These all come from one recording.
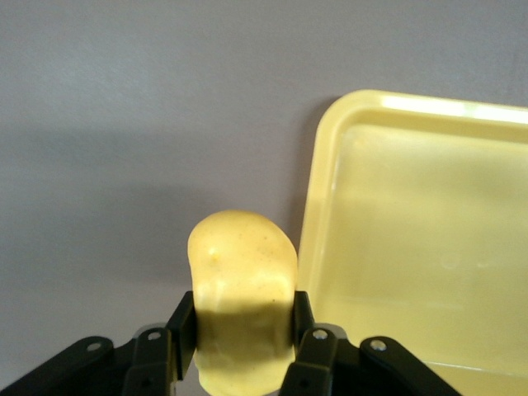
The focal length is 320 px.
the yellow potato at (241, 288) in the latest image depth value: 13 cm
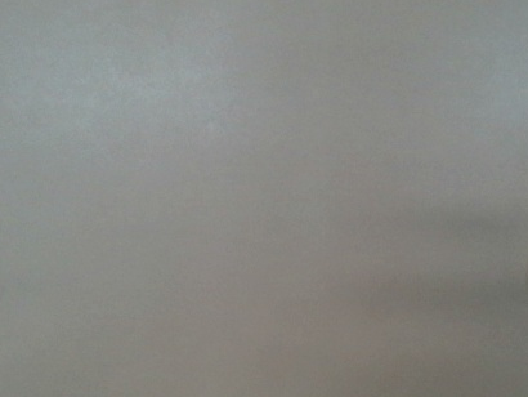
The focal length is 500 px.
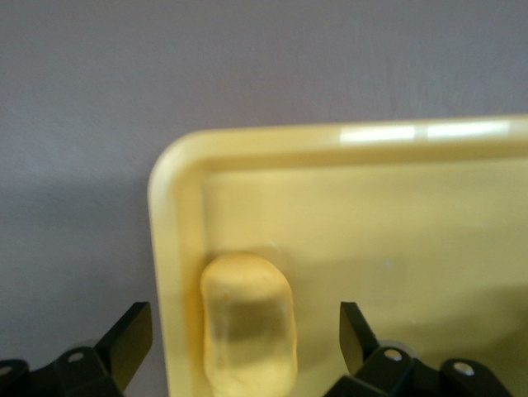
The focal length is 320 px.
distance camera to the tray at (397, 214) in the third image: 22 cm
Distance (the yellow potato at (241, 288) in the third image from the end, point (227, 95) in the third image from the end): 19 cm
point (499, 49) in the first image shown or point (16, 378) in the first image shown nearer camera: Point (499, 49) in the first image shown
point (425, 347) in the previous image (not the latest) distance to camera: 63 cm
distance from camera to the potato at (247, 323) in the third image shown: 19 cm
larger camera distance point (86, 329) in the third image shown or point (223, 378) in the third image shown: Point (86, 329) in the third image shown
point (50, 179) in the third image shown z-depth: 22 cm
